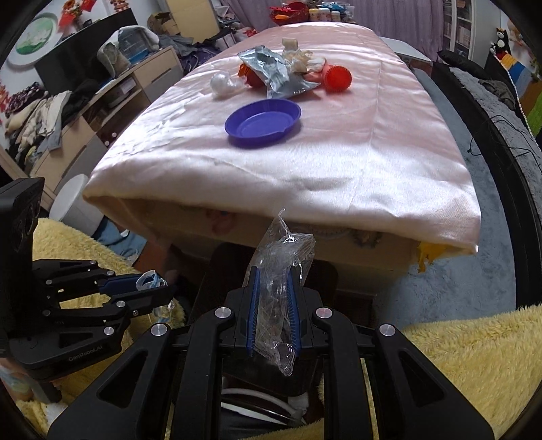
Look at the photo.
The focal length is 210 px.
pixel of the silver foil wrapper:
(274, 73)
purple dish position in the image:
(263, 124)
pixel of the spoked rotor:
not in view
